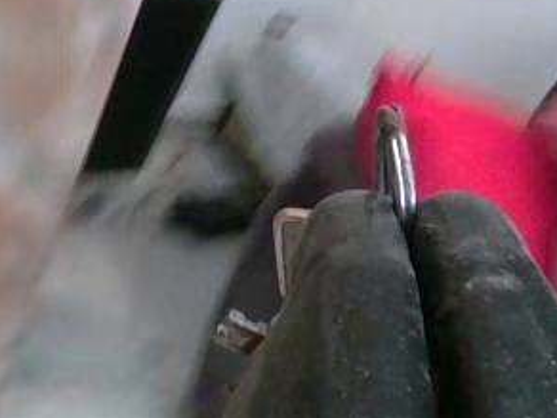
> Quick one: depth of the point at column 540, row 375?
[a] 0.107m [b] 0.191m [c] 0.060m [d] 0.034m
[c]
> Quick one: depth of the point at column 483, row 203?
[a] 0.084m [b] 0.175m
[a]
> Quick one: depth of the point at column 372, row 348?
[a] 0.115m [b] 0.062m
[b]
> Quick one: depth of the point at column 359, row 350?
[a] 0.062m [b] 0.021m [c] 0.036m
[a]
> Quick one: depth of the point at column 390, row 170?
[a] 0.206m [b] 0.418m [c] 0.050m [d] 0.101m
[d]
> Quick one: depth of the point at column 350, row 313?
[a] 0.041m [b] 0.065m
[b]
